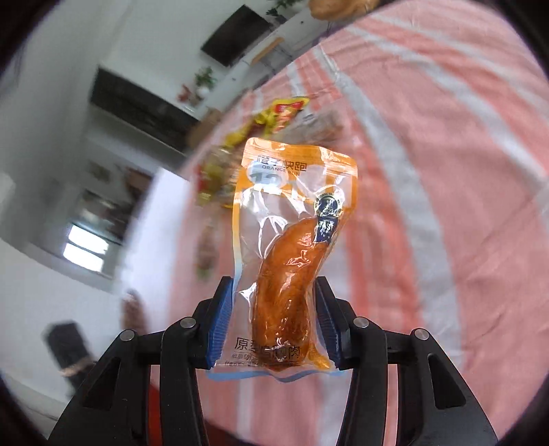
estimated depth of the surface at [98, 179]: 355.1 centimeters
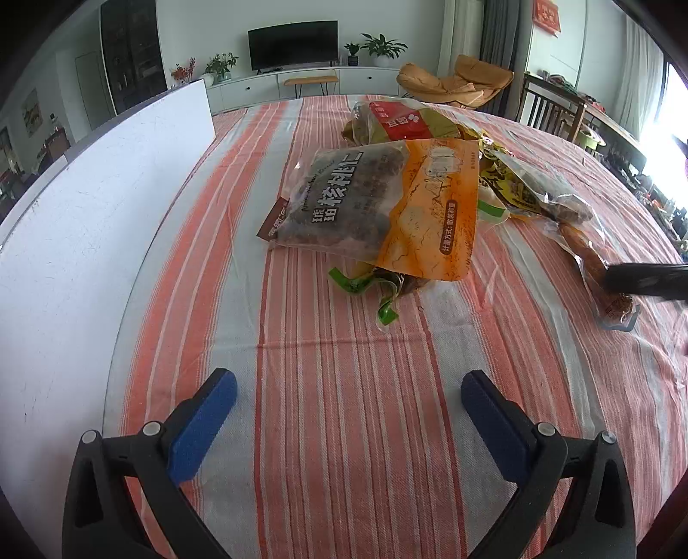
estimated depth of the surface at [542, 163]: 28.0 centimeters
